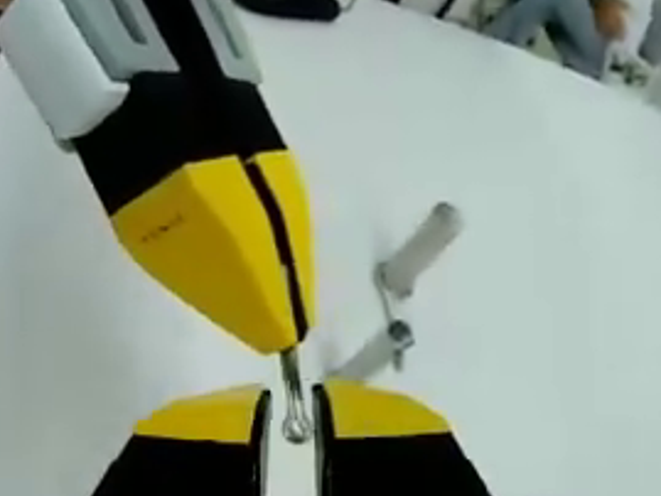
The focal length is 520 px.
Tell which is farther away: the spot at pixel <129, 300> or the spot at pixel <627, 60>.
The spot at pixel <627, 60>.
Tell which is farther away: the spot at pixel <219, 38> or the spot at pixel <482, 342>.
The spot at pixel <482, 342>.
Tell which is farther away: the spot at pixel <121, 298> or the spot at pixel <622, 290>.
The spot at pixel <622, 290>.
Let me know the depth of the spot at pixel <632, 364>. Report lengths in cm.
35.6 centimetres.
